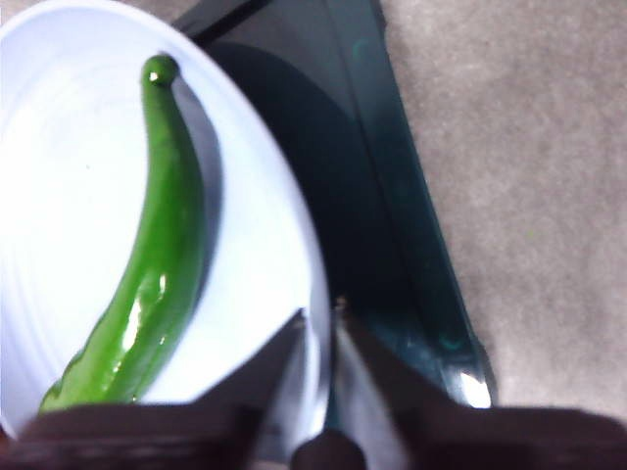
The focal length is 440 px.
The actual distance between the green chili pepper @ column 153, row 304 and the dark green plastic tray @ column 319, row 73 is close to 3.6 inches.
